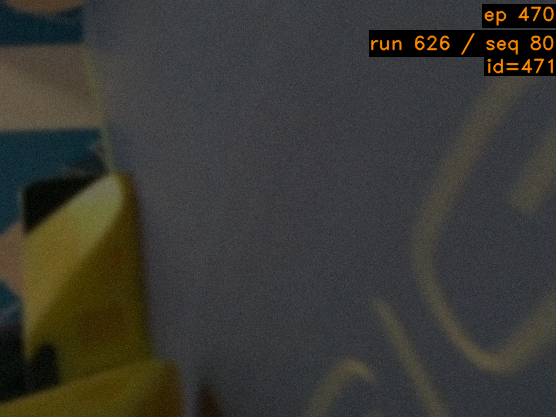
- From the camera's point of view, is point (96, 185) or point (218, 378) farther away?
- point (96, 185)
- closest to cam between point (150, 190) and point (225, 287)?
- point (225, 287)
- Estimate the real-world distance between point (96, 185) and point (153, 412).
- ~0.068 m
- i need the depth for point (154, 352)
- ~0.137 m
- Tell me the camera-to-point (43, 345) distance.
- ~0.129 m
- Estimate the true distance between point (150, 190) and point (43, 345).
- ~0.038 m
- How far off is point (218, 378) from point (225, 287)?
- ~0.016 m
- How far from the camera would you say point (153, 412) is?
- ~0.084 m
